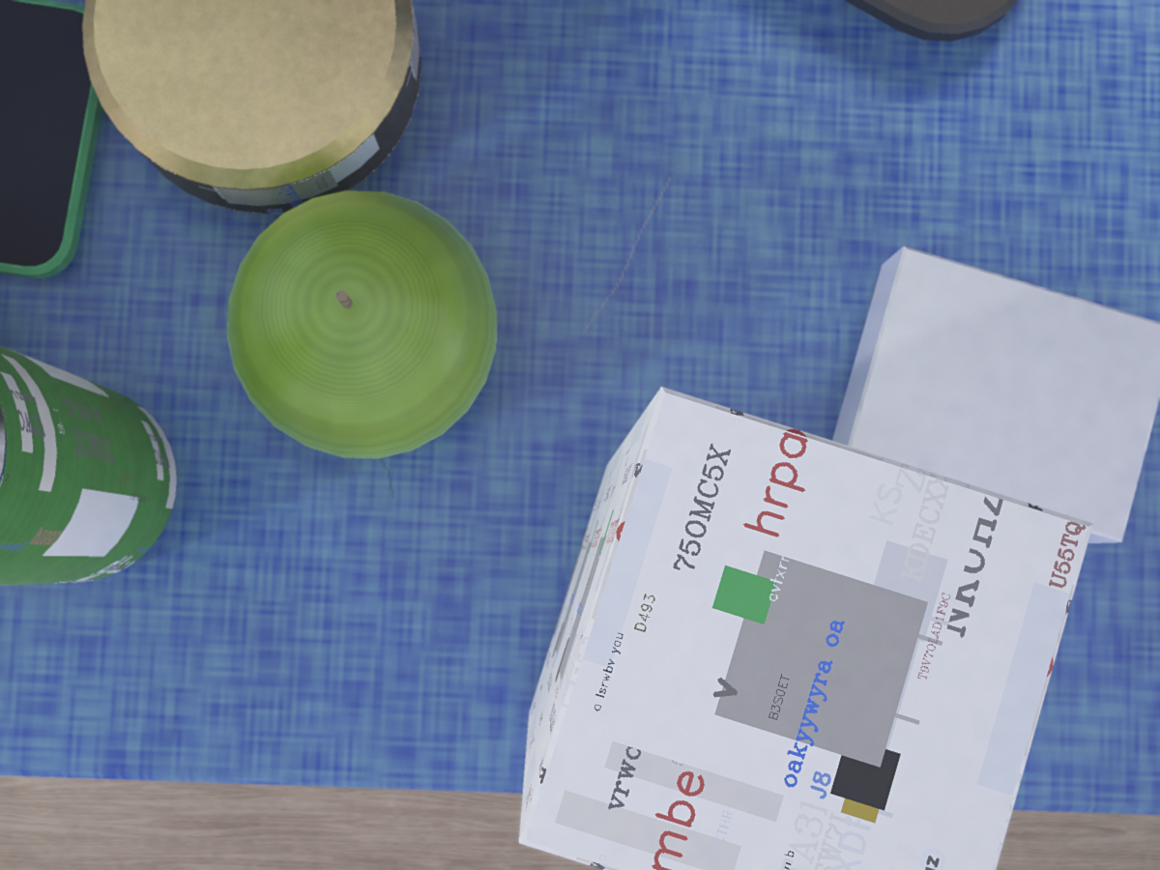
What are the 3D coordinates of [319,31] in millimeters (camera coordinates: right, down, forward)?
(-67, -103, 371)

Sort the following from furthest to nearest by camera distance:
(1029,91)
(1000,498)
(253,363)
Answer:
(1029,91)
(253,363)
(1000,498)

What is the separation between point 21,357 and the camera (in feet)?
1.008

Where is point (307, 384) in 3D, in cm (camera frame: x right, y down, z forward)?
(-6.4, -1.2, 34.1)

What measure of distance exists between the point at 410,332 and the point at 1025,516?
167 millimetres

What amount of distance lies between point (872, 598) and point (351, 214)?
0.596ft

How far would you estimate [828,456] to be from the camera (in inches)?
8.50

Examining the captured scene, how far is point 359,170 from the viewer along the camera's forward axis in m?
0.389

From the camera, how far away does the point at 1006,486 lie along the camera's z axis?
0.375 metres

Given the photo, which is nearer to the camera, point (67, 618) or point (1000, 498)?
point (1000, 498)

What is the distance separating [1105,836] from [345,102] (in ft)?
3.794

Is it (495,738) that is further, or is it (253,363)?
(495,738)

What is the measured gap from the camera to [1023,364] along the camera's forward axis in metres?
0.377

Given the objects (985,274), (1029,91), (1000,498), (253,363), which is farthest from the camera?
(1029,91)

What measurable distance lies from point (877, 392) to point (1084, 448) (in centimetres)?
5.6

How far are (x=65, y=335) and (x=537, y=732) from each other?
0.651ft

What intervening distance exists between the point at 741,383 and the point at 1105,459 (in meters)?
0.097

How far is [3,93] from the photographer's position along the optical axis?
0.395 meters

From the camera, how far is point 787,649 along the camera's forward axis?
0.213 m

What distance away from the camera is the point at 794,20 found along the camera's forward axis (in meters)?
0.411

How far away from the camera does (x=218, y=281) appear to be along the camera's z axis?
0.400m

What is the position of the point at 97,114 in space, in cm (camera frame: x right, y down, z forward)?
(-13.3, -8.8, 39.8)
